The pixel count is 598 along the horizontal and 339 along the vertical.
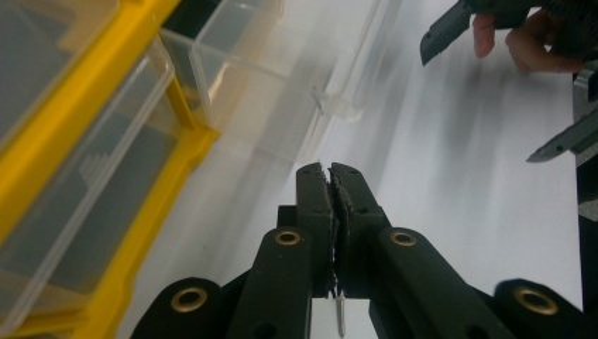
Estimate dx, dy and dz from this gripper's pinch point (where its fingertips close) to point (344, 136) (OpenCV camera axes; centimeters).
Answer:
(2.6, -3.4, 12.9)

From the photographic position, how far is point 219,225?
206 millimetres

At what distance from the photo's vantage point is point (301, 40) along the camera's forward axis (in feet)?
0.895

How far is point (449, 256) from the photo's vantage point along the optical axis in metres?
0.215

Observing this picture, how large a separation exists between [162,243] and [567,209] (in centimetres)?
30.3

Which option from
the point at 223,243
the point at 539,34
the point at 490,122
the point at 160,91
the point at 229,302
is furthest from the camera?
the point at 490,122

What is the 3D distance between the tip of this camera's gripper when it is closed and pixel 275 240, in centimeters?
5.0

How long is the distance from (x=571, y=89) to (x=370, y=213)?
33.1 cm

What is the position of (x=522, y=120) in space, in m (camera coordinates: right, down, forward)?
(0.196, -0.043, 0.267)

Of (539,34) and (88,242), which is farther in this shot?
(539,34)

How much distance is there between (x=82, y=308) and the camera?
15.7cm

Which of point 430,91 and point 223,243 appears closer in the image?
point 223,243

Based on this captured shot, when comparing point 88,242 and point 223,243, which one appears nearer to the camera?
point 88,242

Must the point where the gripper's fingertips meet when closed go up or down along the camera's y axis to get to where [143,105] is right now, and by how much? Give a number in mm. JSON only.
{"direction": "up", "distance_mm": 34}

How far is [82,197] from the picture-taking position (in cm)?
10.8

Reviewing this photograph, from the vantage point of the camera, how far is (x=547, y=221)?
233 millimetres

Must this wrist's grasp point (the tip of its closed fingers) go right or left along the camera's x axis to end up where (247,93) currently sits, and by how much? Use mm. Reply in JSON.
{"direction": "left", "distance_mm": 35}

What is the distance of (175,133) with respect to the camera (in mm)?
193

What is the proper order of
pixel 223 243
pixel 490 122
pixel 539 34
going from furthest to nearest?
pixel 490 122 > pixel 539 34 > pixel 223 243

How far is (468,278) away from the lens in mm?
211

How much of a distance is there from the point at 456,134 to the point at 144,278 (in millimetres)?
255

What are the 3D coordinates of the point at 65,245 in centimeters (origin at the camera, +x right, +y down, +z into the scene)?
(-8.1, 2.6, 10.6)

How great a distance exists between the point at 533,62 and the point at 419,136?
0.329 ft

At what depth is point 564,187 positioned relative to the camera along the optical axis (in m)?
0.246

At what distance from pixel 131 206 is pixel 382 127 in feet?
0.617

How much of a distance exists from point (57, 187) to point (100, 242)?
6.3cm

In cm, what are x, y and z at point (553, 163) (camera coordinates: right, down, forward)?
(21.3, -0.6, 25.4)
